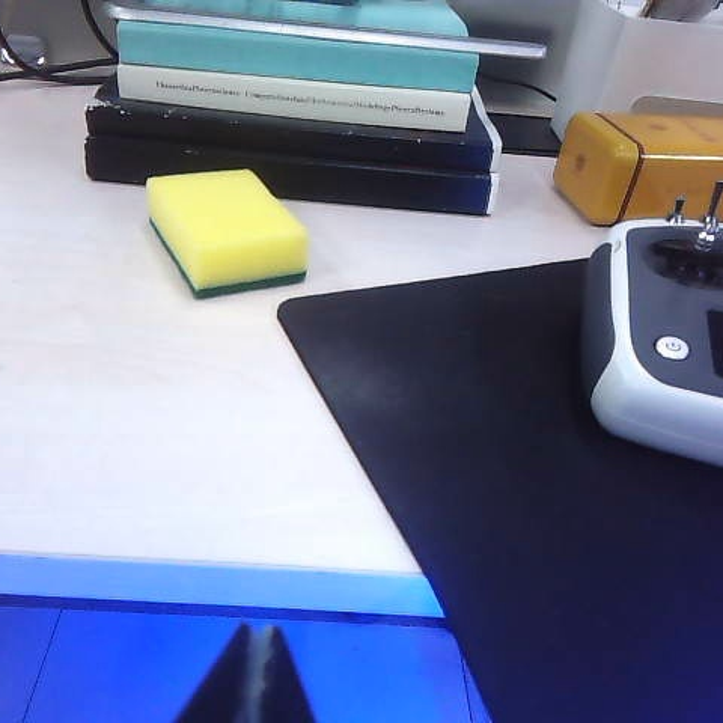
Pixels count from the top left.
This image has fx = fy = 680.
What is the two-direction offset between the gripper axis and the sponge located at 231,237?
4.7 cm to the left, 4.4 cm down
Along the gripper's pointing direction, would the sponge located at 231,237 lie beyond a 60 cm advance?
No
